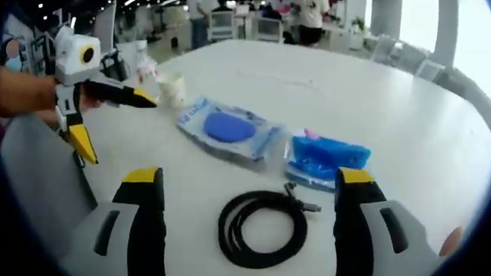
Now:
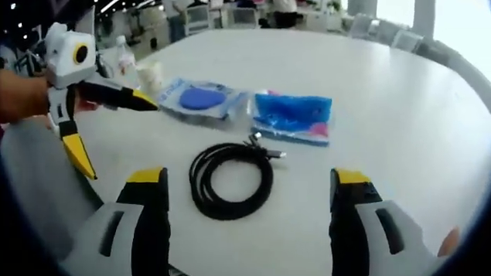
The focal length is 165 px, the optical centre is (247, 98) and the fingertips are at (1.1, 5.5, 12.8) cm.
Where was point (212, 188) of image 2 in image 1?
[242, 238]
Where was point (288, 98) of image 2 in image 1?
[324, 142]
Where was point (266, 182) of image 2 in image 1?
[299, 235]
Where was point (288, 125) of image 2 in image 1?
[323, 173]
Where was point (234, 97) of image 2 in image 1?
[266, 131]
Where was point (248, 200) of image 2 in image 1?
[279, 252]
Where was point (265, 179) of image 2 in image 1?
[299, 232]
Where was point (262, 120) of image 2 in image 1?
[298, 165]
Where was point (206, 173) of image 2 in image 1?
[236, 222]
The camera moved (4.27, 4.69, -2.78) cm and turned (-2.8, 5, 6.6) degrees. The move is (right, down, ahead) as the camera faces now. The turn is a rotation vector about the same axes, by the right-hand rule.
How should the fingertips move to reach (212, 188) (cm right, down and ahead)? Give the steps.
In image 1: (242, 238)
Lens distortion: too large to triangulate
Depth ~ 17.2 cm
Right of the camera ~ -4.2 cm
Down from the camera ~ 10.7 cm
From the fingertips = (right, down, depth) - fingertips = (-4.2, 10.7, 17.2) - (1.1, 5.5, 12.8) = (-5.3, 5.2, 4.4) cm
Is that point where the fingertips would close? no
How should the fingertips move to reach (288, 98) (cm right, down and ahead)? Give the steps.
In image 1: (324, 142)
Lens distortion: too large to triangulate
Depth ~ 26.7 cm
Right of the camera ~ 6.8 cm
Down from the camera ~ -0.1 cm
From the fingertips = (right, down, depth) - fingertips = (6.8, -0.1, 26.7) - (1.1, 5.5, 12.8) = (5.7, -5.6, 13.9) cm
Is that point where the fingertips would close? no
